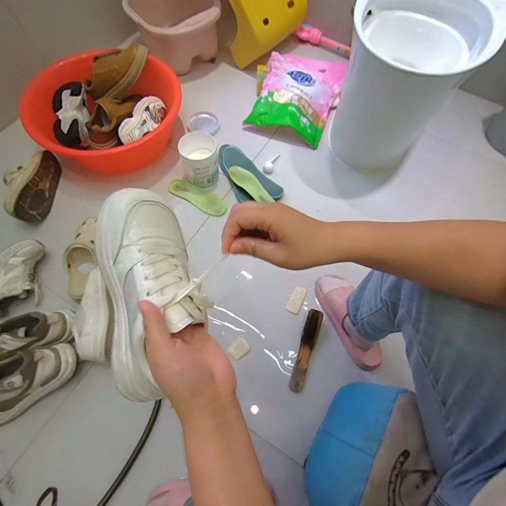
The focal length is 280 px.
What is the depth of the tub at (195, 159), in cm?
90.1
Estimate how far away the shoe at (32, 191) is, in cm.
85.8
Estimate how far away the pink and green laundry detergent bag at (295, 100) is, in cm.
106.8
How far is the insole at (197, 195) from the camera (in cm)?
91.5
